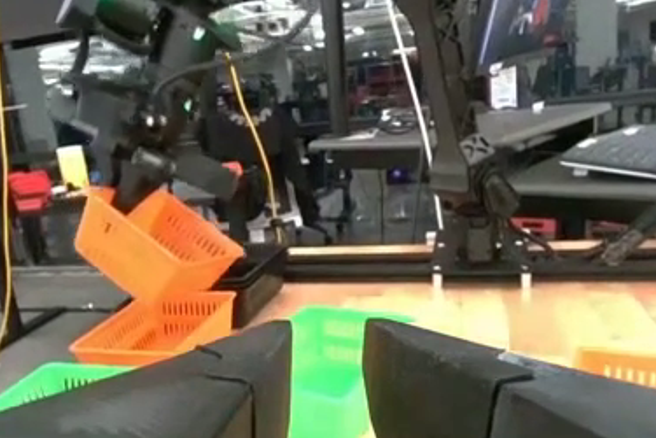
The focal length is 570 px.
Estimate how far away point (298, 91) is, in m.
3.066
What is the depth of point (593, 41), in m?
2.828
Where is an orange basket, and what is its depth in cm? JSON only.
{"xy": [156, 330], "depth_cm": 63.1}
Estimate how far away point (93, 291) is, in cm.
323.3
